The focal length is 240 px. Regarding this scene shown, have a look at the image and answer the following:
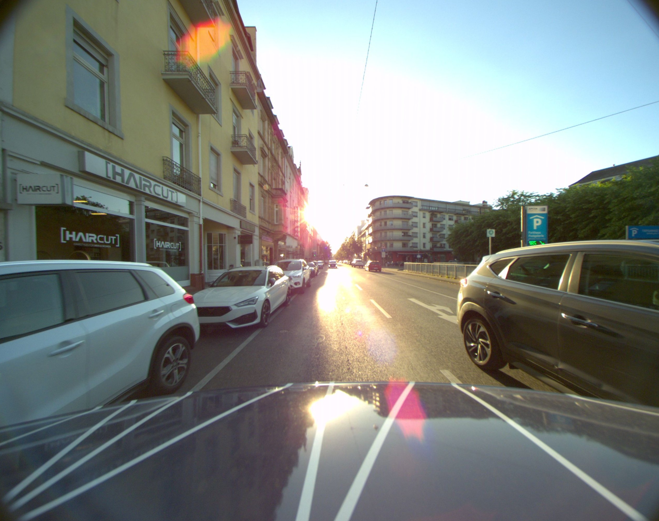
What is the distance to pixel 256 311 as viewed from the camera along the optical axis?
206 inches

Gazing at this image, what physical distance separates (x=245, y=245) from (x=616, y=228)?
25731mm

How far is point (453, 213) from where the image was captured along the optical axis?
69979 mm

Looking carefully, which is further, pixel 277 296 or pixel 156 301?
pixel 277 296

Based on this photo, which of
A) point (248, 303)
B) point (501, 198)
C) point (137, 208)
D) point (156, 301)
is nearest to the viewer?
point (156, 301)

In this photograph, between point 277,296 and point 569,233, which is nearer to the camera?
point 277,296

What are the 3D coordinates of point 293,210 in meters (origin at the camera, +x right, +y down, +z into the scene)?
(-5.75, -7.99, 38.26)

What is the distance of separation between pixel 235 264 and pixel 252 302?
37.1 feet

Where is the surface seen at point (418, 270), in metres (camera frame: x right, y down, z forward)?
(9.41, 1.02, 24.75)

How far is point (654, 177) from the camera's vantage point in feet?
45.4

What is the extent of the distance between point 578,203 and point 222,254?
2826 cm

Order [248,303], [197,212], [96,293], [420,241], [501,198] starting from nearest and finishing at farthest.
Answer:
[96,293] < [248,303] < [197,212] < [501,198] < [420,241]

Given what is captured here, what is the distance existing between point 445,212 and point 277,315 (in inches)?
2850

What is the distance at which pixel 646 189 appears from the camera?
13.9 metres

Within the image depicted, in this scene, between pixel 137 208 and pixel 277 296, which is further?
pixel 137 208

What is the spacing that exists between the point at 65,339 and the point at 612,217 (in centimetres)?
2549

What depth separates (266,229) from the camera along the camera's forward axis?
2191 cm

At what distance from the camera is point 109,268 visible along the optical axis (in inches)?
467

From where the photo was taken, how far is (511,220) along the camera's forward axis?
26.1m

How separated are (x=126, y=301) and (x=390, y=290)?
1149 centimetres

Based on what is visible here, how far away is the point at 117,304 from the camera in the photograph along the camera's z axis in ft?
7.90

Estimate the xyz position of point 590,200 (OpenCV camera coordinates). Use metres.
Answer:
(19.77, -4.49, 17.68)

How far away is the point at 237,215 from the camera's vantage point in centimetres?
1550
